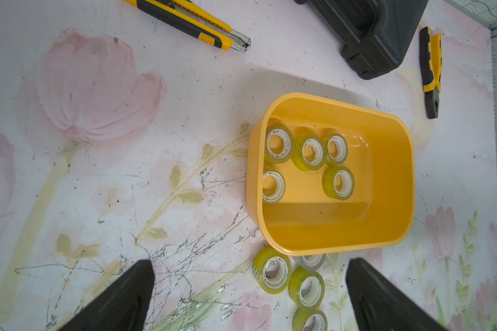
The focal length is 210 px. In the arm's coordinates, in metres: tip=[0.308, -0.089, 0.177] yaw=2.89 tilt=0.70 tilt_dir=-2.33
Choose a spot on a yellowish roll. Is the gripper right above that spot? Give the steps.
Yellowish roll: pixel (320, 326)
Spot straight below the gripper: (200, 218)
Gap right in the image ≈ 0.160 m
Gap up in the image ≈ -0.141 m
Image right, in the arm's axes = (cos(yaw), sin(yaw)) = (cos(2.89), sin(2.89)) = (-0.969, 0.249)
Image up, in the arm's axes = (-sin(yaw), cos(yaw)) = (-0.249, -0.969)
Move = gap right × image right + gap up × image up = 0.160 × (-0.969, 0.249) + (-0.141) × (-0.249, -0.969) = (-0.120, 0.176) m
Target = tip + move = (0.308, -0.089) + (-0.120, 0.176) = (0.188, 0.087) m
Distance to move = √((-0.120)² + 0.176²) = 0.213 m
Lined up (within 0.02 m)? 0.213 ≥ 0.02, so no
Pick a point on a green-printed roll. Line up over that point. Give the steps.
Green-printed roll: pixel (269, 257)
Spot straight below the gripper: (200, 218)
Gap right in the image ≈ 0.082 m
Gap up in the image ≈ -0.047 m
Image right, in the arm's axes = (cos(yaw), sin(yaw)) = (cos(2.89), sin(2.89)) = (-0.969, 0.249)
Image up, in the arm's axes = (-sin(yaw), cos(yaw)) = (-0.249, -0.969)
Move = gap right × image right + gap up × image up = 0.082 × (-0.969, 0.249) + (-0.047) × (-0.249, -0.969) = (-0.068, 0.066) m
Target = tip + move = (0.308, -0.089) + (-0.068, 0.066) = (0.240, -0.023) m
Distance to move = √((-0.068)² + 0.066²) = 0.095 m
Lined up to begin with (within 0.02 m)? 0.095 ≥ 0.02, so no
